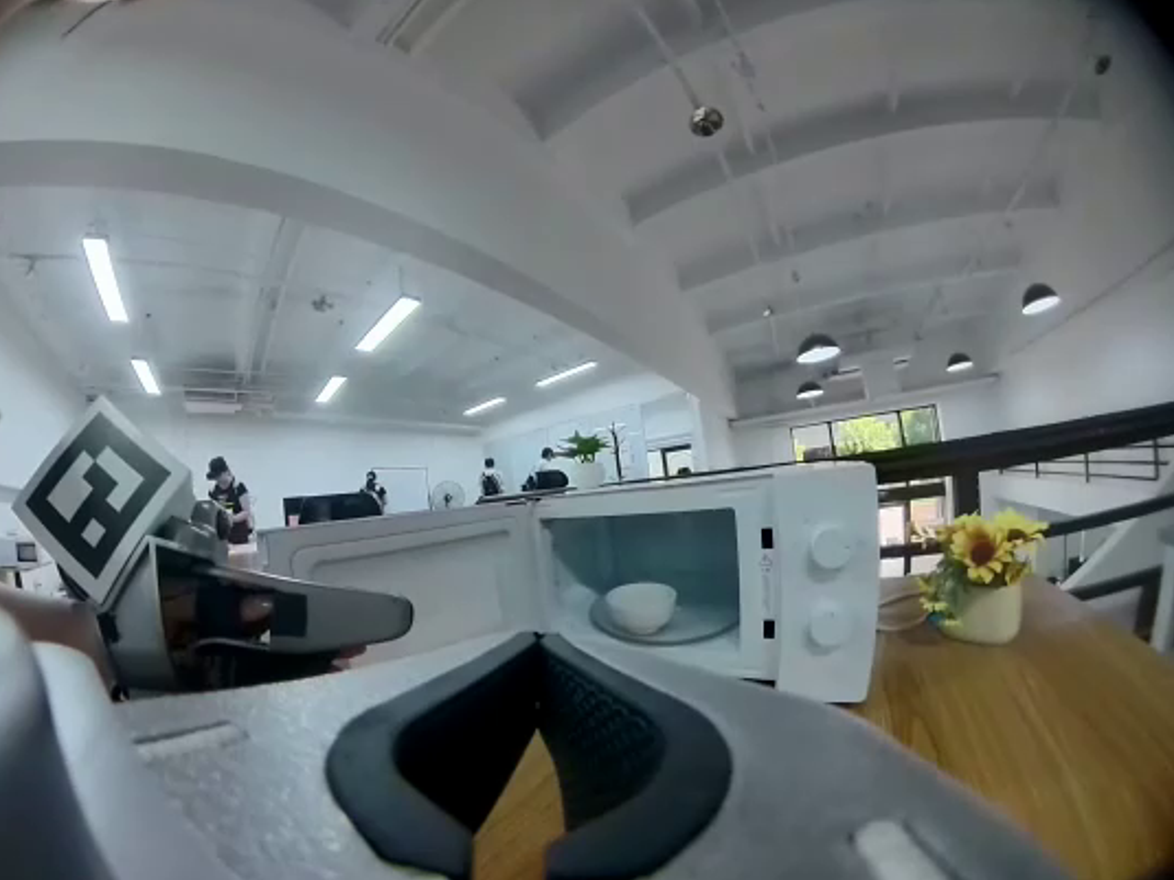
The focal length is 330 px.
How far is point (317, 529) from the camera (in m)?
0.299
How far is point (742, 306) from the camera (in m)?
3.773
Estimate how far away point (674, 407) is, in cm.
464.9
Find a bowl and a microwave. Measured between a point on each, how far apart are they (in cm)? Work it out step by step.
Bowl: at (641, 606), depth: about 42.8 cm
Microwave: at (766, 556), depth: about 31.4 cm
Difference in the image plane: about 14.1 cm
Depth difference = 42.8 - 31.4 = 11.4 cm
Distance = sqrt(difference in the image plane^2 + depth difference^2) = sqrt(14.1^2 + 11.4^2) = 18.1 cm
